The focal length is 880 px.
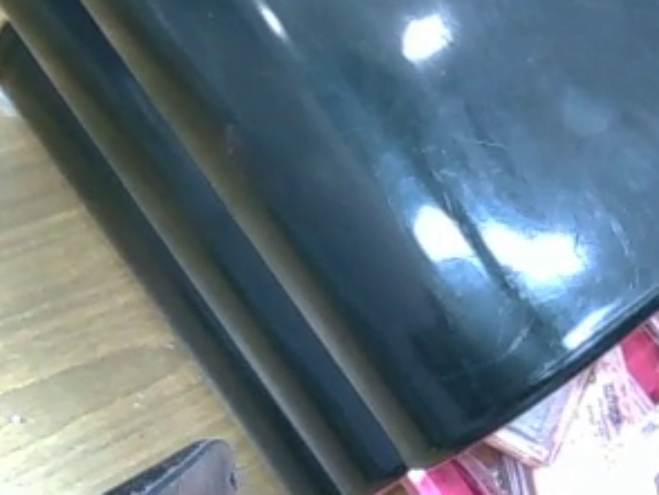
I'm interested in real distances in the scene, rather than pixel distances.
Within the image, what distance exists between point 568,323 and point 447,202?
35 millimetres

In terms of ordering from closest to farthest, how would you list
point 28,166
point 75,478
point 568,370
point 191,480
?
point 191,480 < point 568,370 < point 75,478 < point 28,166

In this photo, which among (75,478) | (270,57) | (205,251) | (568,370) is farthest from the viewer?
(75,478)

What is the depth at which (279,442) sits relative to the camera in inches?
11.63

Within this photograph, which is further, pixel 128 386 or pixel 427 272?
pixel 128 386

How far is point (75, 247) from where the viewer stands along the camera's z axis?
0.346 metres

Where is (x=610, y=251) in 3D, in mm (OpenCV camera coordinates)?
(59, 1, 180)

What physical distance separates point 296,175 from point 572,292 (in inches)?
2.47

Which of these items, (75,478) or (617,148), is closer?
(617,148)

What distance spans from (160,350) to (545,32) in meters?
0.199

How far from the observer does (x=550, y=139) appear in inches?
7.35

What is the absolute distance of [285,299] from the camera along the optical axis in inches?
9.48

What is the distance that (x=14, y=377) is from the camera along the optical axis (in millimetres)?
323

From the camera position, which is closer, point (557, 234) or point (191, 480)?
point (191, 480)

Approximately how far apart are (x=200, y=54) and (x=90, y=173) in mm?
121

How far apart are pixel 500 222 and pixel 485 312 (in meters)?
0.019

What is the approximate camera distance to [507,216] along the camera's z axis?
0.179 m

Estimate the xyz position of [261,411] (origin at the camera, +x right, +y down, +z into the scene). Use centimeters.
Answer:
(-2.2, 5.5, 29.6)

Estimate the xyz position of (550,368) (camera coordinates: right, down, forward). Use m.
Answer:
(0.044, 0.024, 0.171)

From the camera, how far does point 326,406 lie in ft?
0.787

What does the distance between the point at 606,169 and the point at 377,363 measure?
2.58 inches

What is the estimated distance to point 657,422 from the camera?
0.263m

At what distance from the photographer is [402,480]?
0.240m
